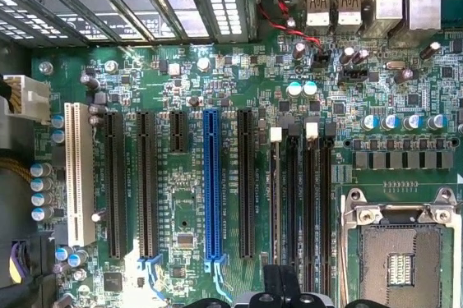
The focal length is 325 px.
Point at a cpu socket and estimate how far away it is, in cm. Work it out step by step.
Pixel: (401, 259)
Edge pixels: (340, 253), (461, 253)
Span in pixels = 461 - 340 = 121 px
Real span ≈ 7.8 cm
Distance = focal length * real span / span in pixels = 325 * 7.8 / 121 = 21.0 cm
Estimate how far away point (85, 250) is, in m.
0.206
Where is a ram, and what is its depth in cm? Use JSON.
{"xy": [292, 210], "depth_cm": 19.9}
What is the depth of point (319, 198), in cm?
19.9
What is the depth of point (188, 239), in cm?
20.5
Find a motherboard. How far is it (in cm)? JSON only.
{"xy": [182, 181], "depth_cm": 20.4}
